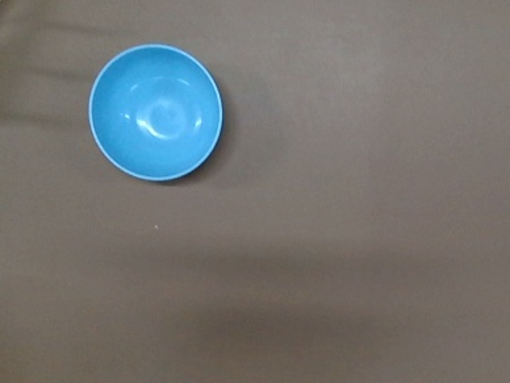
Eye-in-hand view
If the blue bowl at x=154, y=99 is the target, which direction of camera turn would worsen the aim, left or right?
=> Right.
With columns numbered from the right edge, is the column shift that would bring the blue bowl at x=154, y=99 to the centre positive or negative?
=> Negative.
